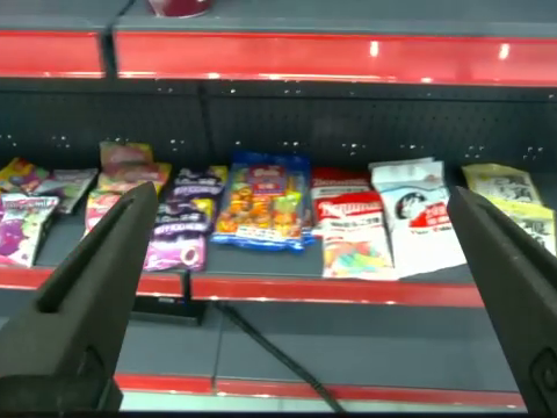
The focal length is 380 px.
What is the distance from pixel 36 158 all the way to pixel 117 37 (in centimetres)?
62.6

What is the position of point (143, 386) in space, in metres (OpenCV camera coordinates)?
(-0.329, 0.431, 0.913)

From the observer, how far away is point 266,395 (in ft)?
3.02

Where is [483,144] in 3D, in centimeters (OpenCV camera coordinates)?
(41.6, -13.1, 77.8)

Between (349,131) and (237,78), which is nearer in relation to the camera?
(237,78)

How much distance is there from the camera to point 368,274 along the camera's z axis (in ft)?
2.08

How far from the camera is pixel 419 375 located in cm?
91.4

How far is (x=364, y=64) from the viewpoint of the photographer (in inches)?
13.60

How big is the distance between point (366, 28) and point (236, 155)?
0.48m

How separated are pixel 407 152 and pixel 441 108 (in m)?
0.11

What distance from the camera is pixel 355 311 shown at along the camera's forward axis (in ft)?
3.34

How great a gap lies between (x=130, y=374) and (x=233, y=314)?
0.28 m

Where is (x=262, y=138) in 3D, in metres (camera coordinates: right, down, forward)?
(-0.033, -0.141, 0.776)

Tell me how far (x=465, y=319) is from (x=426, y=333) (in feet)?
0.40

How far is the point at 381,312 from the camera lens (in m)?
1.01

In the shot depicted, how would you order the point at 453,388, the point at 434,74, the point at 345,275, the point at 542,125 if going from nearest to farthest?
the point at 434,74, the point at 345,275, the point at 542,125, the point at 453,388

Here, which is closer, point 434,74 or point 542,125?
point 434,74

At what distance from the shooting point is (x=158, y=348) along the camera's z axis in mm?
946

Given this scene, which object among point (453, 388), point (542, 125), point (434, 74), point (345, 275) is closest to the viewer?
point (434, 74)

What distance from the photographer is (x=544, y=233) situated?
67.5 cm

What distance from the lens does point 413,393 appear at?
90.0 cm

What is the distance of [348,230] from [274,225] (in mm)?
129

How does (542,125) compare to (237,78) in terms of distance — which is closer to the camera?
(237,78)
